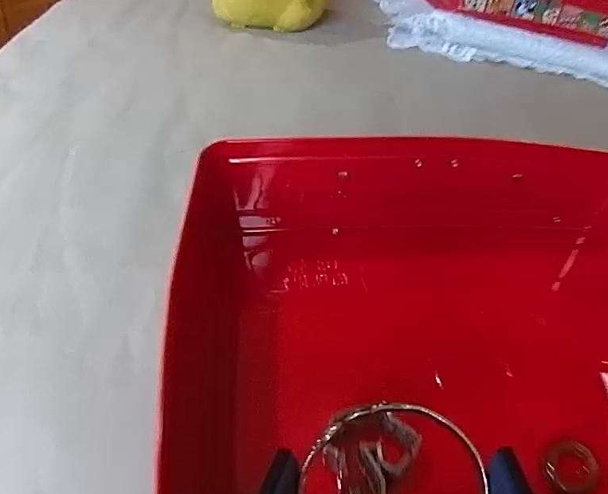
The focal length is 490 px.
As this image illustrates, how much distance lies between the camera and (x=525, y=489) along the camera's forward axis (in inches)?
3.36

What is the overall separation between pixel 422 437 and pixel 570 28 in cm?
55.5

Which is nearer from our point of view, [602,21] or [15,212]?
[15,212]

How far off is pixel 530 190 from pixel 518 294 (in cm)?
6.3

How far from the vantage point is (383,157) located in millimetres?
257

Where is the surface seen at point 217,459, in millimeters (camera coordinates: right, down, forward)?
(-40, 89, 195)

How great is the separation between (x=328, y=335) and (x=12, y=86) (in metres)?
0.48

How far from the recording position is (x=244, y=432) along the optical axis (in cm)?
21.0

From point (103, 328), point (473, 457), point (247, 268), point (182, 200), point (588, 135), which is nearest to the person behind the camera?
point (473, 457)

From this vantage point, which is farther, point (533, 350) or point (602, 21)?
point (602, 21)

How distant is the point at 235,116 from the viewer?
384mm

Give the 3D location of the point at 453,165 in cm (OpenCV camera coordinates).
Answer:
(8.1, -4.7, 26.0)

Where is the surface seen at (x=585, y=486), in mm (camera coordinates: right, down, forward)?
(127, 107, 176)

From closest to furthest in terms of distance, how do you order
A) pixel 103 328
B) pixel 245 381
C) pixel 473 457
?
pixel 473 457, pixel 245 381, pixel 103 328

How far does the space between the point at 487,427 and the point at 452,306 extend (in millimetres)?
72

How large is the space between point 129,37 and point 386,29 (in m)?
0.30

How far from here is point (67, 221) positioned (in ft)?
1.01

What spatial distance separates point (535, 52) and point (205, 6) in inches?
15.87

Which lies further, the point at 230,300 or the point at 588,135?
the point at 588,135

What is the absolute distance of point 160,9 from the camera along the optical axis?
0.59 meters

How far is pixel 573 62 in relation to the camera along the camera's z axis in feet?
1.56

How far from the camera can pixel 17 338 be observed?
24.7cm

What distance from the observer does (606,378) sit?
0.719ft
